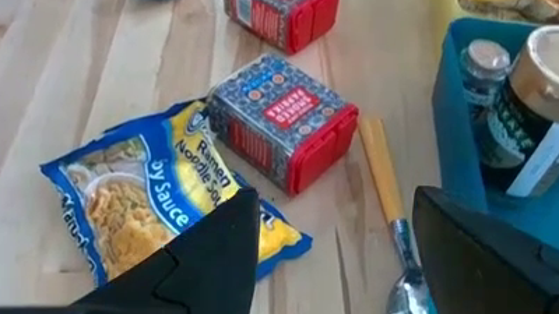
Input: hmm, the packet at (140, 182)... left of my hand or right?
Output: Left
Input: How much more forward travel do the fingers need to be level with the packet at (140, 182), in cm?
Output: Approximately 14.8 centimeters
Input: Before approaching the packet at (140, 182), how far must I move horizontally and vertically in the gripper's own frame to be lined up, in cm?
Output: 10.8 centimeters to the left, then 6.5 centimeters down
